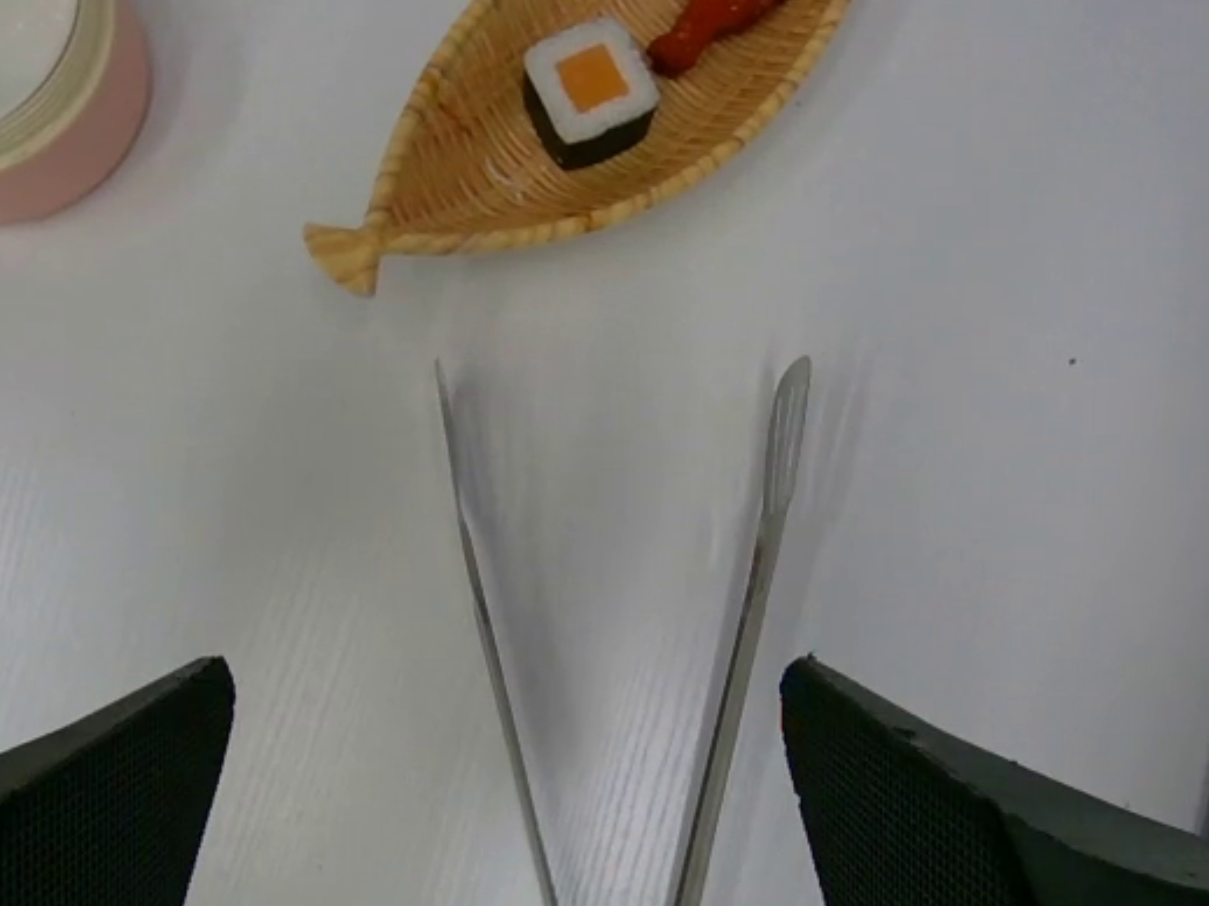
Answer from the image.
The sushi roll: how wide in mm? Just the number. 44
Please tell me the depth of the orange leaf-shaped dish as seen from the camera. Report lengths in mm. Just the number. 331
